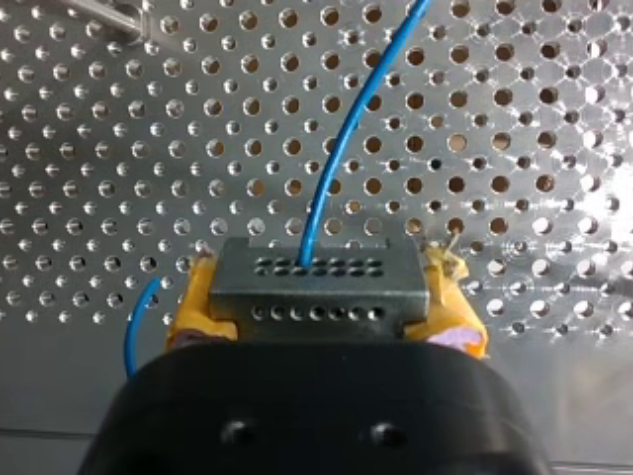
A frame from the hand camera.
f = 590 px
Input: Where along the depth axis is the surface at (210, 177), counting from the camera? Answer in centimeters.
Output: 30.4 cm
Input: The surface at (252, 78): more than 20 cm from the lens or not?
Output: Yep
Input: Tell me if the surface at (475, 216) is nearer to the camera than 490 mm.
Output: Yep
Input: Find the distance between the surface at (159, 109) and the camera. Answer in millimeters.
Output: 303 mm
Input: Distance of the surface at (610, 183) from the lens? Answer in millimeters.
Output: 275 mm
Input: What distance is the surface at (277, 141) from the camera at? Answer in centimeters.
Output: 29.6 cm
